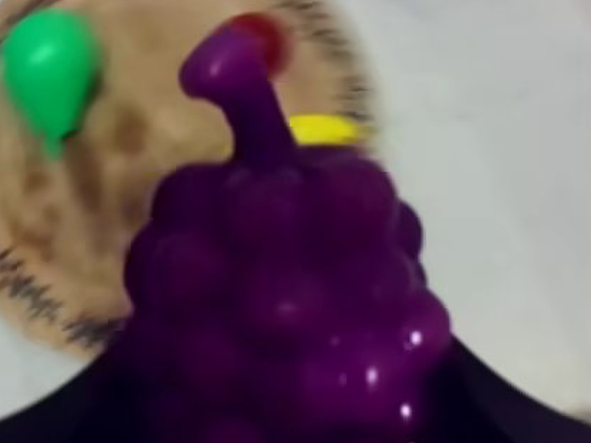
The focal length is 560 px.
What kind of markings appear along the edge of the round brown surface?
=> Dark, jagged, scribble-like markings appear along its edge.
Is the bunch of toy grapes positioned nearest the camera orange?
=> No, the bunch of toy grapes is purple.
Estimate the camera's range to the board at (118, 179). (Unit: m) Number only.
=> 0.340
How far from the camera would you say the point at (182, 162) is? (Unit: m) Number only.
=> 0.348
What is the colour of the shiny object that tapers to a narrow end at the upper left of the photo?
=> The object is green.
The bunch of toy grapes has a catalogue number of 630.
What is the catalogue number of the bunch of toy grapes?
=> The catalogue number of the bunch of toy grapes is 630.
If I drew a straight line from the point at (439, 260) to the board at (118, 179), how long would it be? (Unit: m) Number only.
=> 0.221
